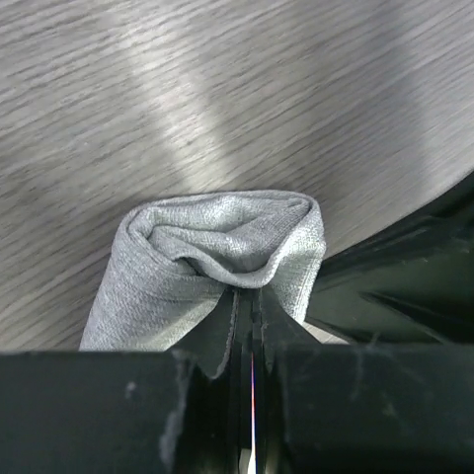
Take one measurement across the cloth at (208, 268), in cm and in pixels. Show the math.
Physical size ≈ 7.5 cm
Edges: (102, 282), (321, 255)
Size in pixels = √((321 - 102)² + (282 - 255)²) = 221 px
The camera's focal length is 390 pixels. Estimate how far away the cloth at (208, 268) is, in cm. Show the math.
Distance = focal length · physical size / size in pixels = 390 · 7.5 / 221 = 13.2 cm
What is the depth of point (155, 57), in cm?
11.8
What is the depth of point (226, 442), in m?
0.06
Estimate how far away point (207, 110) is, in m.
0.13
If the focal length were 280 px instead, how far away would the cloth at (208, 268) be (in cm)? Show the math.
Distance = focal length · physical size / size in pixels = 280 · 7.5 / 221 = 9.5 cm
